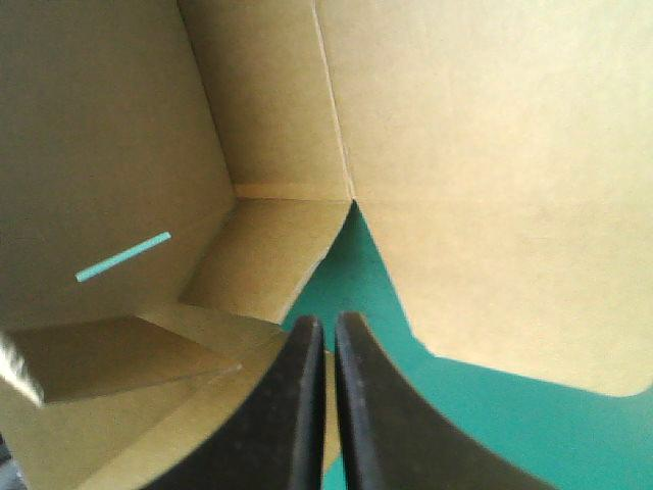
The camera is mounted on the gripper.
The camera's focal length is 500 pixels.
camera range to pixel (x=476, y=233): 278 mm
camera-to-pixel (x=487, y=232) distance: 274 mm
true distance pixel (x=256, y=447) to pixel (x=333, y=111): 254 mm
